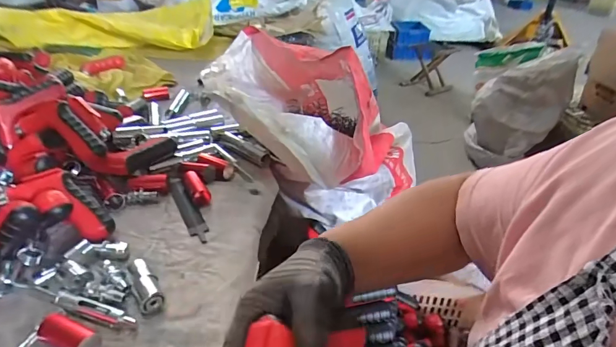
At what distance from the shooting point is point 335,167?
2.152 feet

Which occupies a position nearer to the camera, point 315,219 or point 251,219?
point 251,219

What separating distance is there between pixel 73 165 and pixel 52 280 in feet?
0.750

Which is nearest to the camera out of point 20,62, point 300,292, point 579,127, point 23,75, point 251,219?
point 300,292

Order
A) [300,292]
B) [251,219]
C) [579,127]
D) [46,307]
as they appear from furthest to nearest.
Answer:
[579,127], [251,219], [46,307], [300,292]

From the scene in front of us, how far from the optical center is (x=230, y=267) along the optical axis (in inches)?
20.05

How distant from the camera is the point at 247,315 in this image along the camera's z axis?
0.942 ft

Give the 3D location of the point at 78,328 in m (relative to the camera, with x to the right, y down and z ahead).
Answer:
(-0.237, 0.159, 0.400)

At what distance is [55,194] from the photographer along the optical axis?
491mm

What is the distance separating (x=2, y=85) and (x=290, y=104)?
0.530 m

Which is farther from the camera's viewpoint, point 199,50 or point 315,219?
point 199,50

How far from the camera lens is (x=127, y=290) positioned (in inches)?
17.87

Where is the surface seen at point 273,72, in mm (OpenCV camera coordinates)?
(-88, -254, 974)

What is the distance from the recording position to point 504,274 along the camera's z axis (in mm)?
276

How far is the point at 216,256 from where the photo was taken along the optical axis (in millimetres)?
523

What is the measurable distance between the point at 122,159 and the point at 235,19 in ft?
4.082

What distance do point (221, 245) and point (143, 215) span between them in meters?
0.143

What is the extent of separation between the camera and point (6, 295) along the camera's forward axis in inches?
17.98

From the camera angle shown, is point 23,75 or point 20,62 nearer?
point 23,75

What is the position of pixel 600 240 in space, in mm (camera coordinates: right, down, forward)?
(164, 38, 217)

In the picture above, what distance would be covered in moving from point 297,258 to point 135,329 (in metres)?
0.231

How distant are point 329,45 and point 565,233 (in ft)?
6.881

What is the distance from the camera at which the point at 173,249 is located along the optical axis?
532mm
